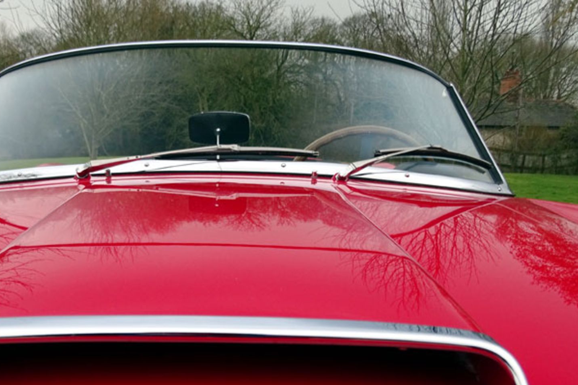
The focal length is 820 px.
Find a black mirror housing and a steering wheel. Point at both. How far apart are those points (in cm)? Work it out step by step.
Black mirror housing: at (220, 127), depth ≈ 191.4 cm
Steering wheel: at (360, 130), depth ≈ 204.0 cm
Gap across the image ≈ 35.5 cm
Depth gap = 204.0 − 191.4 = 12.6 cm
Distance = √(gap across the image² + depth gap²) = √(35.5² + 12.6²) = 37.7 cm
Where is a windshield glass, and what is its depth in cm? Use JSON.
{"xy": [197, 85], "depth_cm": 204.2}
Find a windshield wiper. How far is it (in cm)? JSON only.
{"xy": [199, 151], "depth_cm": 184.3}
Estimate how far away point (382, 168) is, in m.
1.822
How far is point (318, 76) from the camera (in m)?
2.080
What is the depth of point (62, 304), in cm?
107.5
